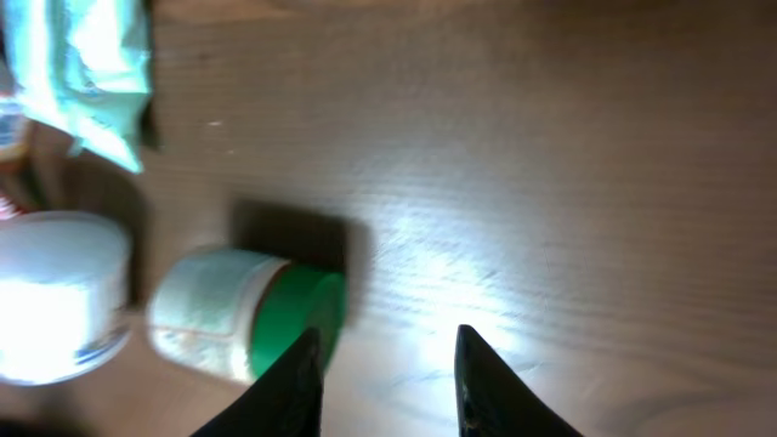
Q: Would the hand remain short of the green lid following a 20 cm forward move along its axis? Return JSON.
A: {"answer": false}
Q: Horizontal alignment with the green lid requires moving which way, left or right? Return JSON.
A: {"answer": "left"}
